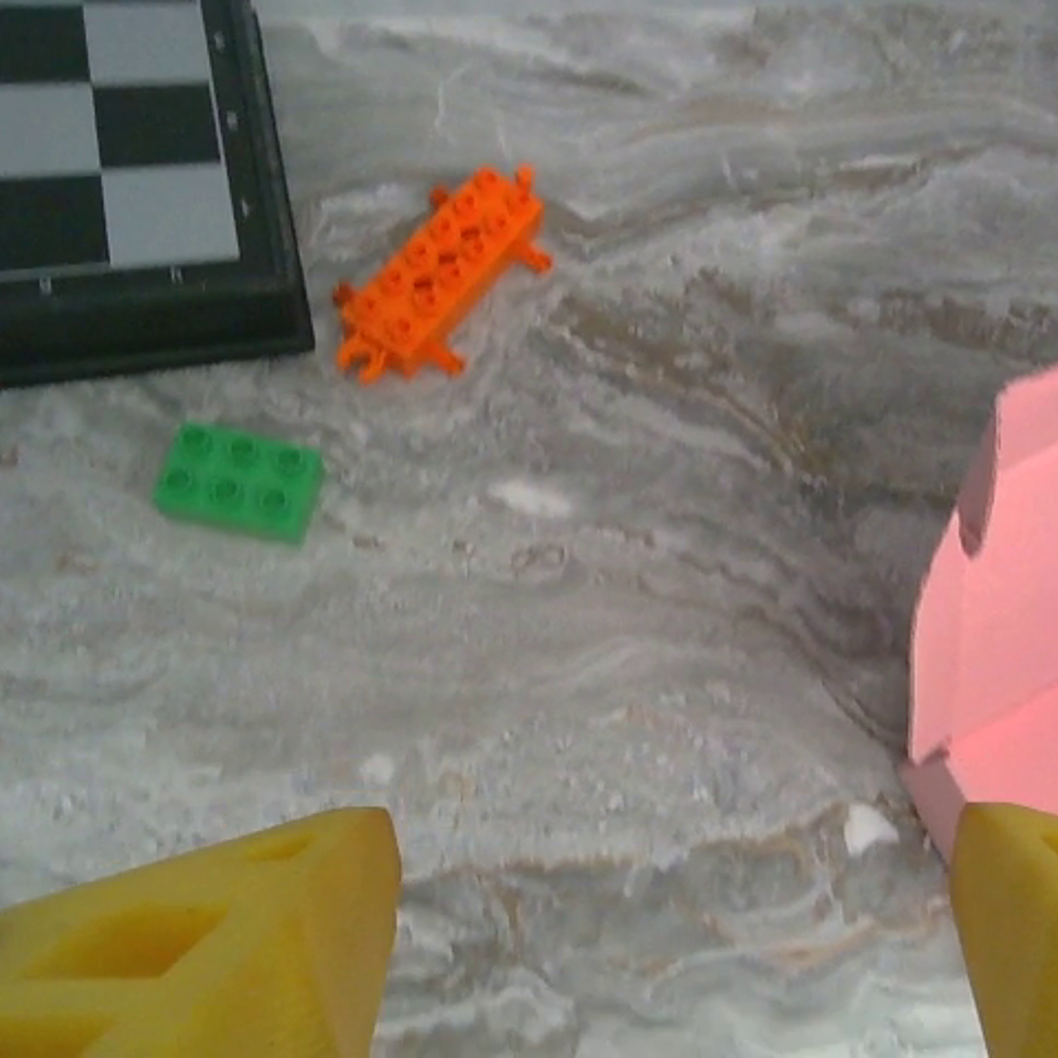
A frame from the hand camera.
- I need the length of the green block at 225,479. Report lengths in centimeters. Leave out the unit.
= 5.1
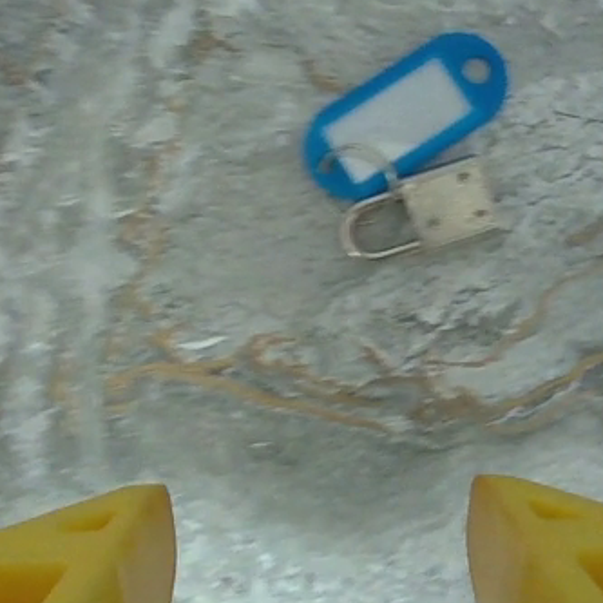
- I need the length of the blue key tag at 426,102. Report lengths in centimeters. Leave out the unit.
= 4.9
